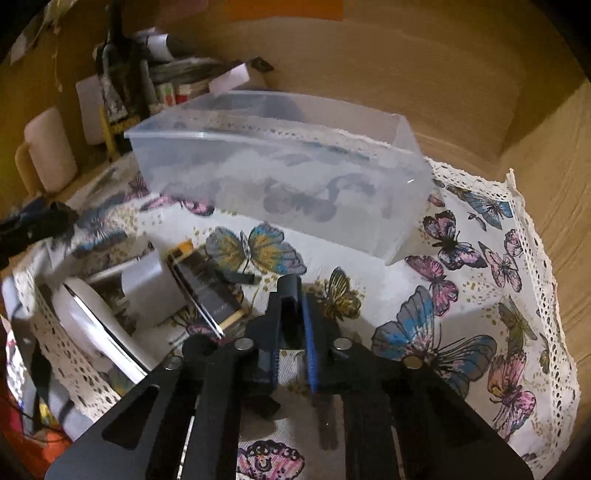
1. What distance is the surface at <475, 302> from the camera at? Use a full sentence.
In this image, the depth of the surface at <475, 302> is roughly 0.14 metres.
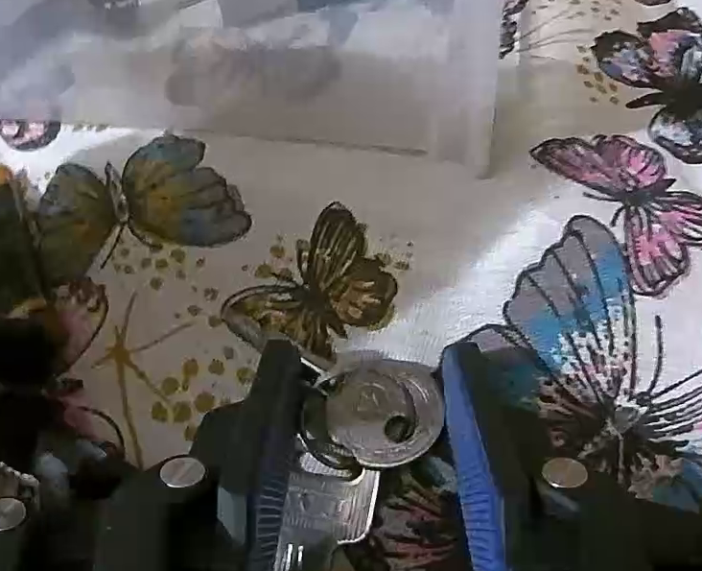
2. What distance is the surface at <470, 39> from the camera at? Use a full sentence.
In this image, the depth of the surface at <470, 39> is roughly 0.13 metres.
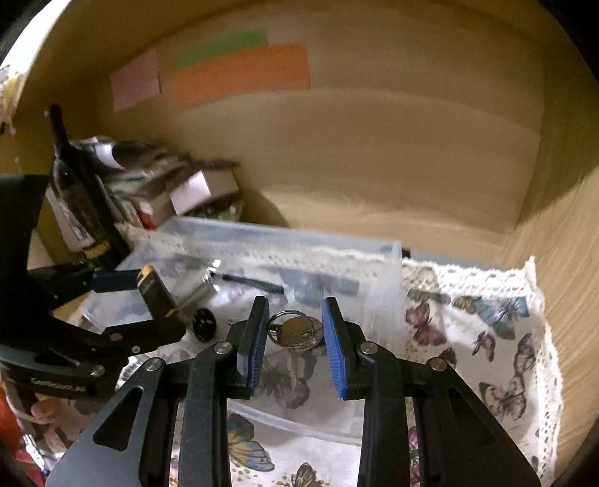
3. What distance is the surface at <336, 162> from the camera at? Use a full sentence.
In this image, the depth of the surface at <336, 162> is roughly 0.28 metres.
